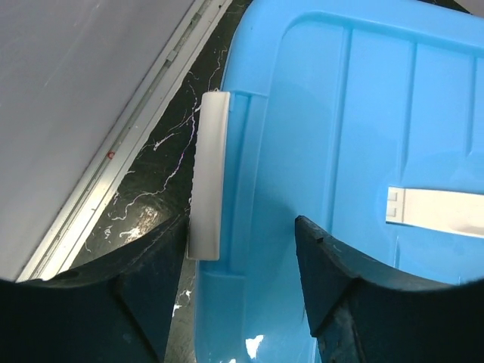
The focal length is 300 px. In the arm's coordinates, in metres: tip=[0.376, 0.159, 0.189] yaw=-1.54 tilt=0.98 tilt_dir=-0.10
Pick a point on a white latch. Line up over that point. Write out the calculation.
White latch: pixel (208, 174)
Where the gripper would land: (239, 222)
Gap right in the image ~ -0.016 m
Gap up in the image ~ 0.023 m
Image right, in the arm's axes = (cos(yaw), sin(yaw)) = (cos(-1.54), sin(-1.54)) = (0.031, -1.000)
Image up, in the arm's axes = (-sin(yaw), cos(yaw)) = (1.000, 0.031)
Move = gap right * image right + gap up * image up = -0.016 * (0.031, -1.000) + 0.023 * (1.000, 0.031) = (0.023, 0.017) m
New position = tip + move = (0.376, 0.159) + (0.023, 0.017) = (0.399, 0.176) m
Distance to move = sqrt(0.023**2 + 0.017**2) = 0.029 m
Lined up before the move (within 0.02 m)? 0.029 >= 0.02, so no
